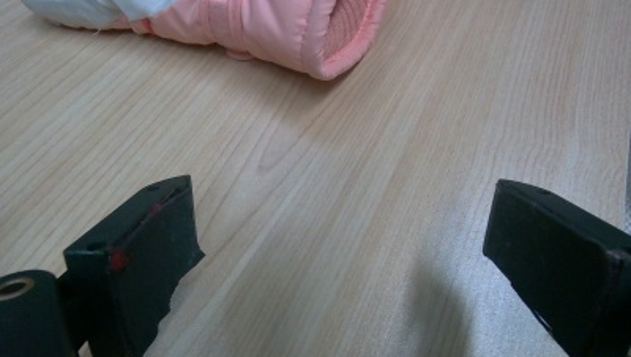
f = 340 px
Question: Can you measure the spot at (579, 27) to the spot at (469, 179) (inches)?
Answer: 4.6 in

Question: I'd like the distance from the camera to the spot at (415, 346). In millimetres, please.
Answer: 102 mm

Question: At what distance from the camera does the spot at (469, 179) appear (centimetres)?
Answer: 13.2 cm

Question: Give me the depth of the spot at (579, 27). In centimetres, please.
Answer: 17.8 cm

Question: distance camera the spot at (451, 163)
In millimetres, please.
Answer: 136 mm

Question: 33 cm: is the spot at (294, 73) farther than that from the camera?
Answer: No

